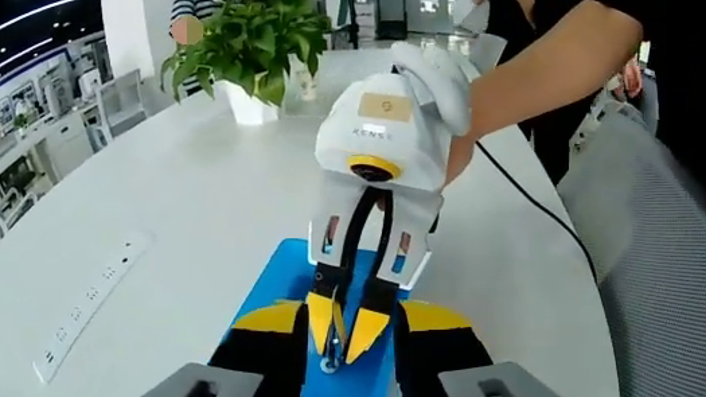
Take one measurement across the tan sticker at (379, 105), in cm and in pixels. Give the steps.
True size ≈ 2.4 cm
Endpoints: (361, 104), (412, 109)
Size in pixels = √((412 − 361)² + (109 − 104)²) = 51 px
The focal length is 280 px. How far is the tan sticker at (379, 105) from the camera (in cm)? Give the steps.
Distance = focal length × true size / size in pixels = 280 × 2.4 / 51 = 13.2 cm
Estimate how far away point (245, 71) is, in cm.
51.4
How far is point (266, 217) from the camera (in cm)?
36.9
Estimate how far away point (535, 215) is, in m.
0.322
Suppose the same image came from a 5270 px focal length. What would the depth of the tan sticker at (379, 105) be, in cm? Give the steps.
Distance = focal length × true size / size in pixels = 5270 × 2.4 / 51 = 248.0 cm
